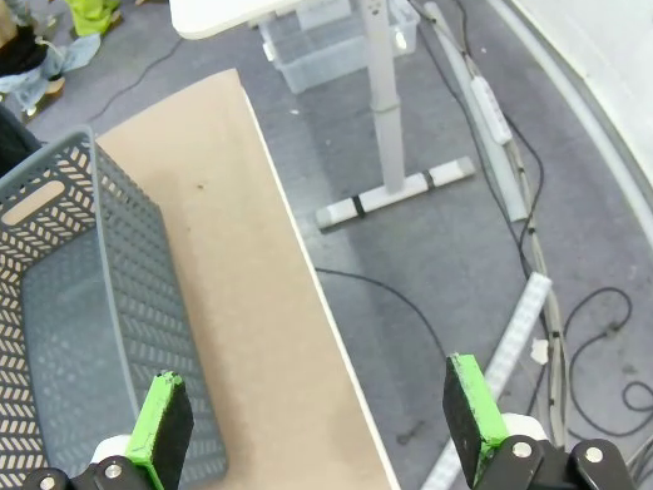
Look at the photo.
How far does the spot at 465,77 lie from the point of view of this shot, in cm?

148.3 cm

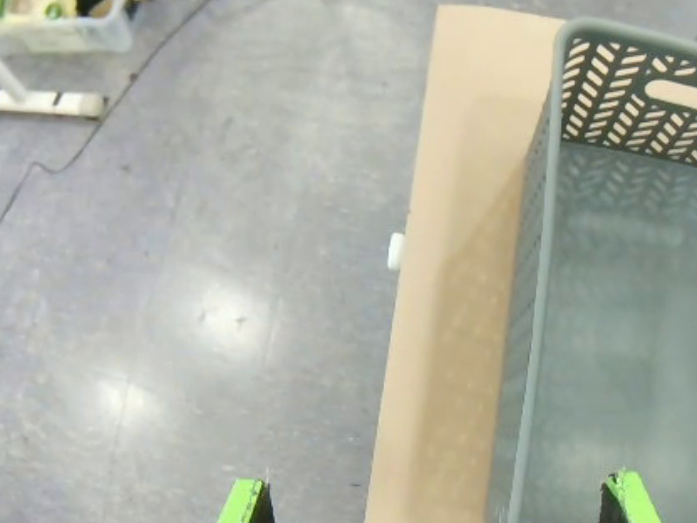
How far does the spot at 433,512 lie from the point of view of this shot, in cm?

35.2 cm

